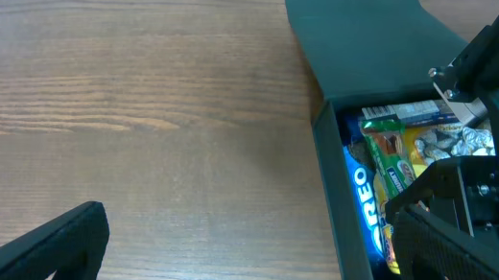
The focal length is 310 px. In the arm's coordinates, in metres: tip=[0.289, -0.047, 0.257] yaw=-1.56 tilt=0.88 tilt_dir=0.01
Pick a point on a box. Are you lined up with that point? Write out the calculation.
Box: at (374, 41)
Going straight down, the gripper lands at: (244, 241)
Gap right in the image ≈ 0.164 m
Gap up in the image ≈ 0.237 m
Image right, in the arm's axes = (cos(yaw), sin(yaw)) = (cos(-1.56), sin(-1.56)) = (0.011, -1.000)
Image up, in the arm's axes = (-sin(yaw), cos(yaw)) = (1.000, 0.011)
Move = gap right × image right + gap up × image up = 0.164 × (0.011, -1.000) + 0.237 × (1.000, 0.011) = (0.239, -0.161) m
Goal = tip + move = (0.289, -0.047) + (0.239, -0.161) = (0.528, -0.208) m
Distance to move = √(0.239² + (-0.161)²) = 0.288 m
Lined up (within 0.02 m)? 0.288 ≥ 0.02, so no
